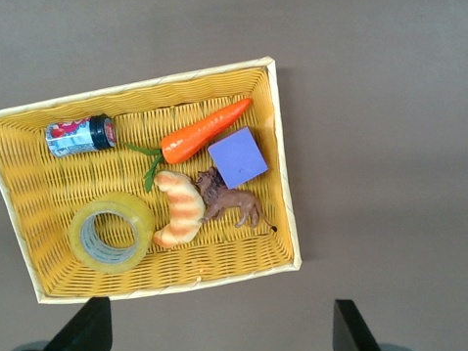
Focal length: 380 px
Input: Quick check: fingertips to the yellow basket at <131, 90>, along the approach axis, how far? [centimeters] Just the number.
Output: 33.0
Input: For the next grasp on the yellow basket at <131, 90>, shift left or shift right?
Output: left
